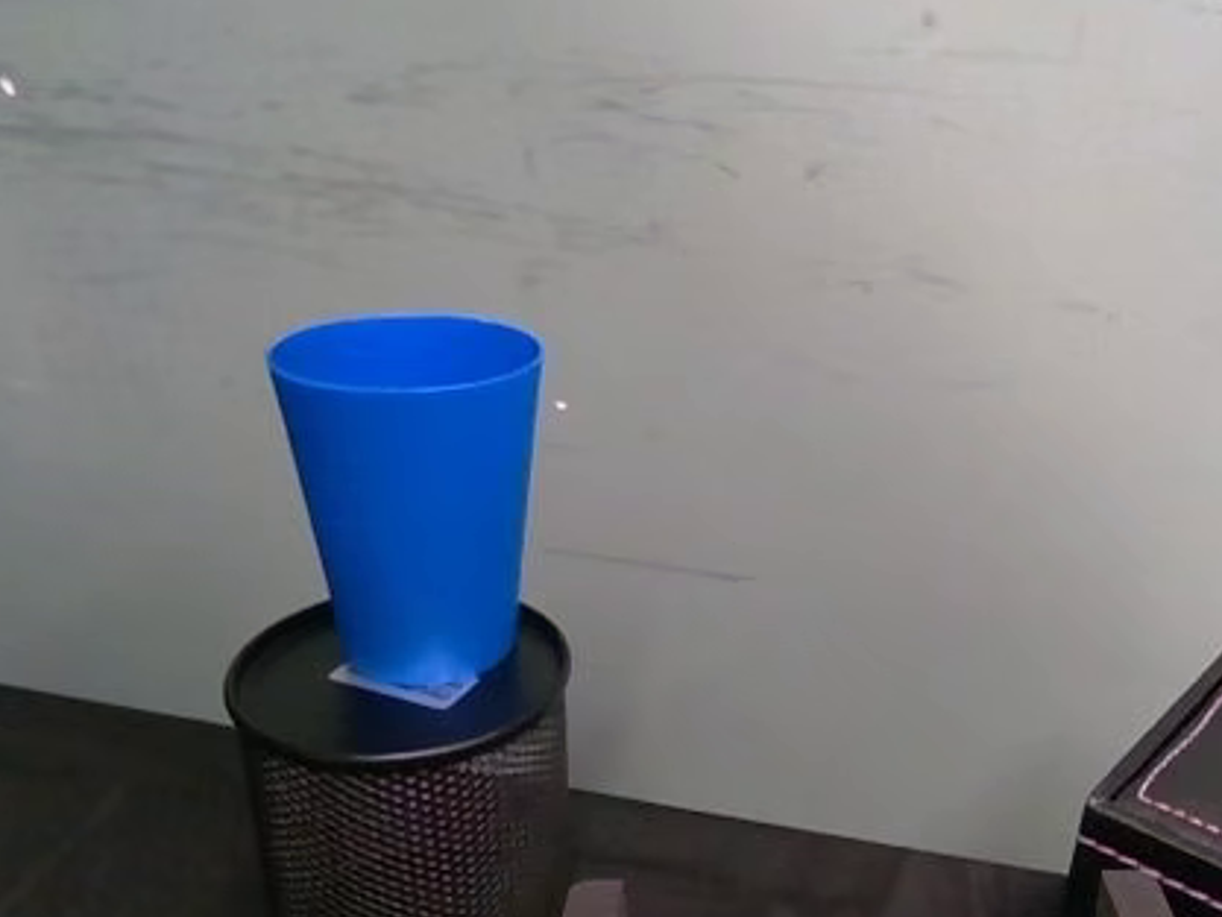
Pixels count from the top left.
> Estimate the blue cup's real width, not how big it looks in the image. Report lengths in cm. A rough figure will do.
5
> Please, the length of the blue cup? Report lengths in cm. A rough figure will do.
9
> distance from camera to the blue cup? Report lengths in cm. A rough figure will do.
26
